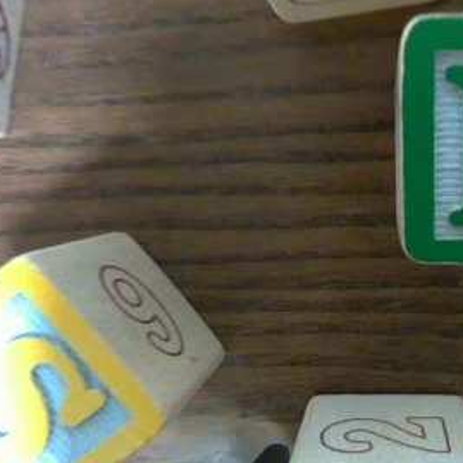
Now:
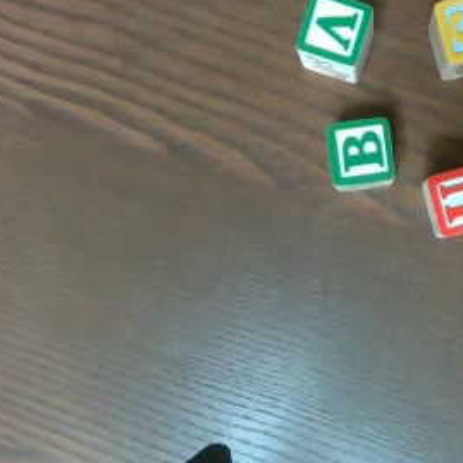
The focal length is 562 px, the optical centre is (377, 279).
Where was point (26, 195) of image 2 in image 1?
out of view
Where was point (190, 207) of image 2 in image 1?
out of view
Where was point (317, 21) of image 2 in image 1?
out of view
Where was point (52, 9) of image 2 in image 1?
out of view
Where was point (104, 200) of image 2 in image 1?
out of view
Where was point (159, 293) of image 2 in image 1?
out of view
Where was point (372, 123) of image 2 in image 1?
out of view
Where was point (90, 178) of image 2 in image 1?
out of view
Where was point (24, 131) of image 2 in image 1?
out of view
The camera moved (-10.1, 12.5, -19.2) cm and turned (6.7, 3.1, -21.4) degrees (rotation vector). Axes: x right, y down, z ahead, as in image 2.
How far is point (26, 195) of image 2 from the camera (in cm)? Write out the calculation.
In image 1: out of view, so can't triangulate
Estimated depth ≈ 29.9 cm
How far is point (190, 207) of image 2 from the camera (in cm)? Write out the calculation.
In image 1: out of view, so can't triangulate
Estimated depth ≈ 29.9 cm
